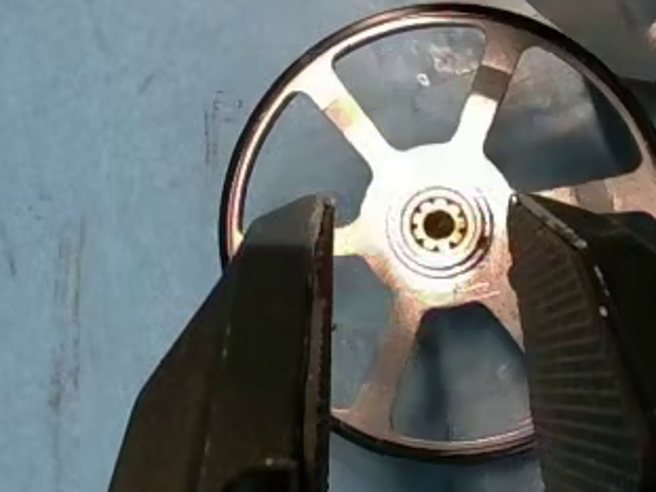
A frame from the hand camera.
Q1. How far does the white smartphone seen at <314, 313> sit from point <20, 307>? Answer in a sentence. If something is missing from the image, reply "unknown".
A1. unknown

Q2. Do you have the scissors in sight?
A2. Nope.

Q3. Point to the spoked rotor, then give the depth in meters. If something is missing from the image, reply "unknown".
A3. <446, 231>, 0.16 metres

